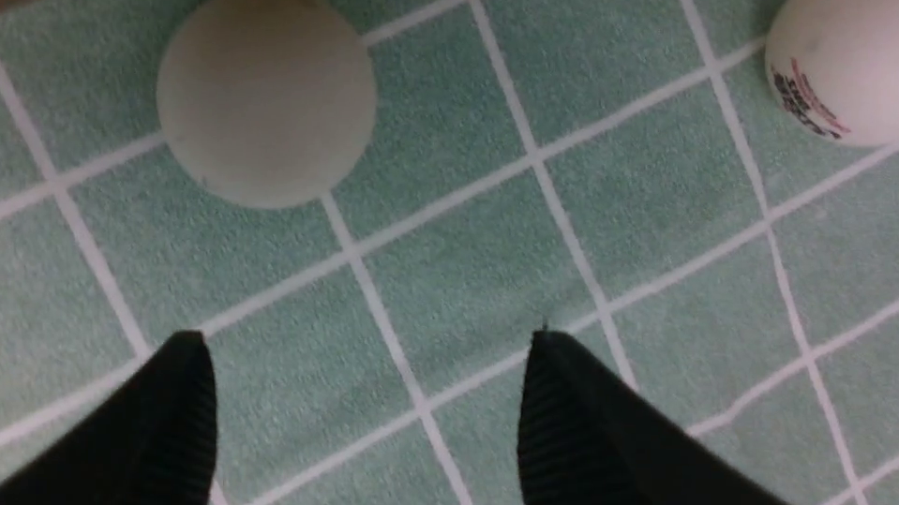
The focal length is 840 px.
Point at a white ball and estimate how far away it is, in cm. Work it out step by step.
Pixel: (264, 74)
Endpoints: (157, 96), (376, 96)
Size in pixels = 376 - 157 = 219 px
True size ≈ 3.9 cm
Distance = focal length · true size / size in pixels = 840 · 3.9 / 219 = 15.0 cm
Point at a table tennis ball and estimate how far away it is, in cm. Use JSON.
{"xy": [861, 29], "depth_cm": 17.2}
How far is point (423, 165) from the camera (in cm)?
18.5
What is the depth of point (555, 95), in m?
0.192
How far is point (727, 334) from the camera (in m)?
0.208
